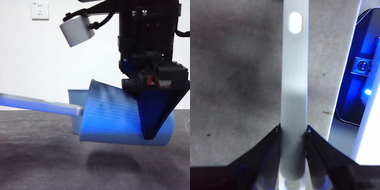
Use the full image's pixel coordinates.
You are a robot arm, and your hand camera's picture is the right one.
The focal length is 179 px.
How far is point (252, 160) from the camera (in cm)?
8.4
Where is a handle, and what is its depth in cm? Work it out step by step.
Location: (294, 79)
Edge pixels: (281, 94), (307, 95)
Size in pixels = √((307 - 281)² + (95 - 94)²) = 26 px
Real size ≈ 1.7 cm
Distance from the camera = focal length · real size / size in pixels = 179 · 1.7 / 26 = 11.7 cm
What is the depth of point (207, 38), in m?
0.231
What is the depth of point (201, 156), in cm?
25.0
